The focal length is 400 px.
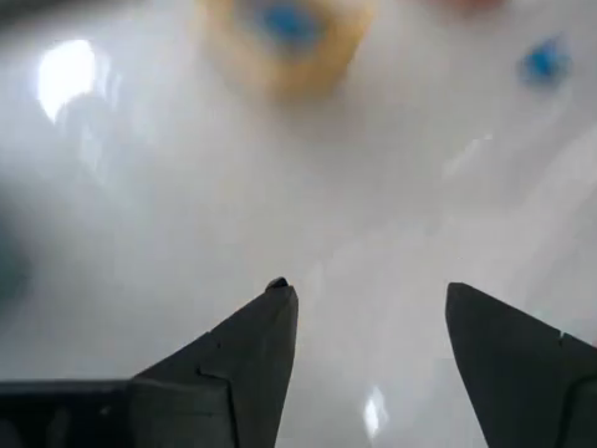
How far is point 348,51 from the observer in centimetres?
32.2

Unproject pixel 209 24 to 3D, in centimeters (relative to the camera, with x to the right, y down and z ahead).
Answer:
(-7.9, -18.0, 37.1)

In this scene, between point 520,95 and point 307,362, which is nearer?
point 307,362

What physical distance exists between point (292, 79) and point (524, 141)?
0.685 ft

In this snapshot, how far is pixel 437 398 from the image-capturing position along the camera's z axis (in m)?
0.251

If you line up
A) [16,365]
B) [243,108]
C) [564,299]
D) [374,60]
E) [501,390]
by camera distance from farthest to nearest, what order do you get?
[374,60] > [243,108] > [564,299] > [16,365] > [501,390]

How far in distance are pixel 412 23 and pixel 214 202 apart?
0.878 feet

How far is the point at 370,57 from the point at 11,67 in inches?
11.58

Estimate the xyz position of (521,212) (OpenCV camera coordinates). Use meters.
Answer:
(0.181, -0.010, 0.309)

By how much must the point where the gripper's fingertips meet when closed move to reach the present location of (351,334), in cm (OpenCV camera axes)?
(1.5, 5.3, 15.8)

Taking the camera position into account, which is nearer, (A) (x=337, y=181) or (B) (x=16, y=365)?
(B) (x=16, y=365)

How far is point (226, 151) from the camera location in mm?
318

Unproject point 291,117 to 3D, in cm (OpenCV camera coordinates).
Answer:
(-0.5, -8.8, 33.5)

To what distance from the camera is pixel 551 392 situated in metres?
0.059

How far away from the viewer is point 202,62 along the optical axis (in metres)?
0.353

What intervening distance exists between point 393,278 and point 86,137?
25.1 centimetres

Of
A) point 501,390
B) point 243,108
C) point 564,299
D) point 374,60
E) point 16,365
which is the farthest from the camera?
point 374,60

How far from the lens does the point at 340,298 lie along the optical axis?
0.276m

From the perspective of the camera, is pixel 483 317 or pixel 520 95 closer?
pixel 483 317

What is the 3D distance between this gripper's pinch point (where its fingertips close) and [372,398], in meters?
0.171

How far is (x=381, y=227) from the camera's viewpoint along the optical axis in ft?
0.979

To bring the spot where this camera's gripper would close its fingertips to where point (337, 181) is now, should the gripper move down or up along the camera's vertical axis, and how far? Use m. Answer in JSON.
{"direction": "up", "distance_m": 0.053}

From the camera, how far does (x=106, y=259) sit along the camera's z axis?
0.918 feet

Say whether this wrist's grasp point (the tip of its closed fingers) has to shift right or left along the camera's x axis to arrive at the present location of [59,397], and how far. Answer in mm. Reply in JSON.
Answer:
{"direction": "left", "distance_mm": 41}

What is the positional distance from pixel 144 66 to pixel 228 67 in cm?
6.8

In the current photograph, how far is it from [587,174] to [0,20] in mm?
510

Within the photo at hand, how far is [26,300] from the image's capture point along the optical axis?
26.7 centimetres
